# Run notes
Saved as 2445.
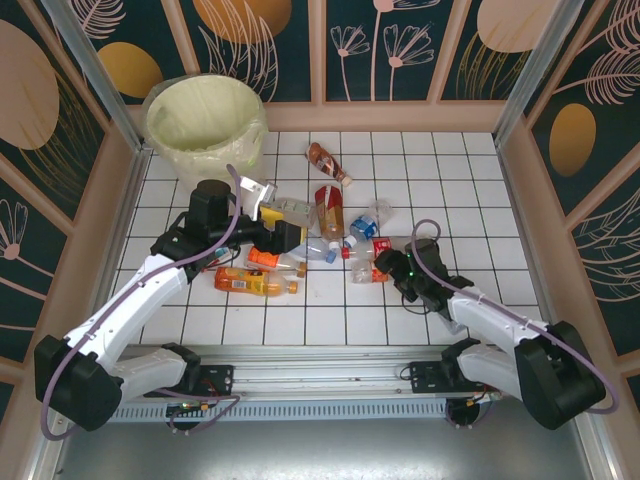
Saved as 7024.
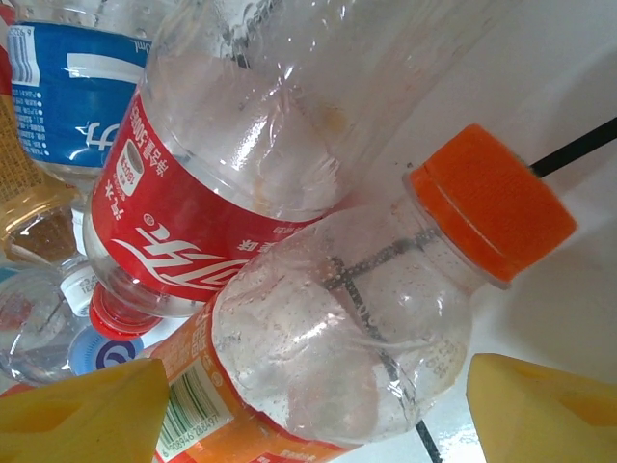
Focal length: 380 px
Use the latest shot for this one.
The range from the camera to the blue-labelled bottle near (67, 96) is 13.0 centimetres.
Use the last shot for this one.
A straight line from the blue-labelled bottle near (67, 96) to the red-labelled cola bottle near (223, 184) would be 8.4 centimetres long.
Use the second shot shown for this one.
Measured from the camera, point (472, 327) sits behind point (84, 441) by 4.4 centimetres.
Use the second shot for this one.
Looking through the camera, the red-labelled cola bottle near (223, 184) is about 8.8 centimetres away.
